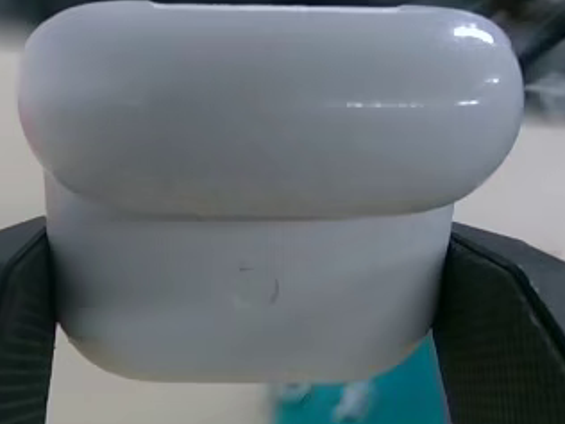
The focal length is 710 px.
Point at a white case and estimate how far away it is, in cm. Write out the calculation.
Pixel: (269, 195)
Endpoints: (45, 190), (465, 196)
Apparent size = √((465 − 45)² + (196 − 190)²) = 420 px
Physical size ≈ 5.0 cm
Depth = focal length × physical size / apparent size = 710 × 5.0 / 420 = 8.5 cm
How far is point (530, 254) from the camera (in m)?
0.08
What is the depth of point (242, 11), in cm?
7.9
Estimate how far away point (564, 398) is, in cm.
6.3
